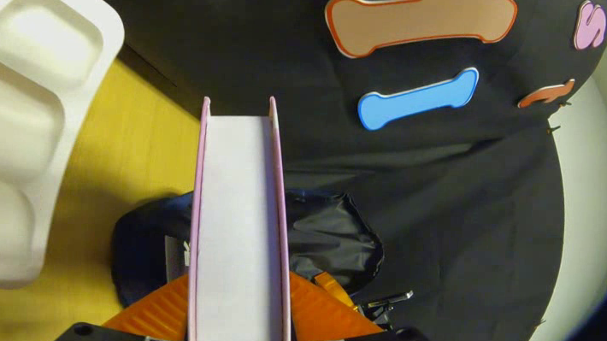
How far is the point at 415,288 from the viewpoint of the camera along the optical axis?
0.942m

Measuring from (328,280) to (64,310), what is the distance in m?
0.358

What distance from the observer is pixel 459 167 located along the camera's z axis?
0.954 metres

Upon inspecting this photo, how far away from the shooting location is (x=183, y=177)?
475mm

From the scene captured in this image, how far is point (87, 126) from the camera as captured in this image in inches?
10.94

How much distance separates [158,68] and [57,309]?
1.349ft

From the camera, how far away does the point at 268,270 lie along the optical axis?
0.099 meters

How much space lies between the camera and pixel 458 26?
11.59 inches

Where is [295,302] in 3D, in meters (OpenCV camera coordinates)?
(-0.001, 0.064, 0.105)

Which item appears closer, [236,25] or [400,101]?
[236,25]

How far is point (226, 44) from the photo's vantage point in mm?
319

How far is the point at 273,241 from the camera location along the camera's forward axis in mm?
105

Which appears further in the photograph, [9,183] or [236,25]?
[236,25]

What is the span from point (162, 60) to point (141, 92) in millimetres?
96

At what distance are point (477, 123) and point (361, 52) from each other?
1.722 feet

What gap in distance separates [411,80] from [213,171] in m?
0.457

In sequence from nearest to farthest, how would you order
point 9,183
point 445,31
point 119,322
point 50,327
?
point 119,322 → point 9,183 → point 50,327 → point 445,31

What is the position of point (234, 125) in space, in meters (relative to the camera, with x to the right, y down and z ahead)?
(-0.032, -0.025, 0.126)

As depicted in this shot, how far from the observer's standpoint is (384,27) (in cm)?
30.8

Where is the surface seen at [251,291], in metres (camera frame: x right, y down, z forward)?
(-0.017, 0.053, 0.093)

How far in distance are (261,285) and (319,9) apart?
0.322 m

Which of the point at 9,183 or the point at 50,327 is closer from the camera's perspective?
the point at 9,183

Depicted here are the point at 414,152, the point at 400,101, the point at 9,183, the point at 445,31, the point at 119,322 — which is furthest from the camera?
the point at 414,152
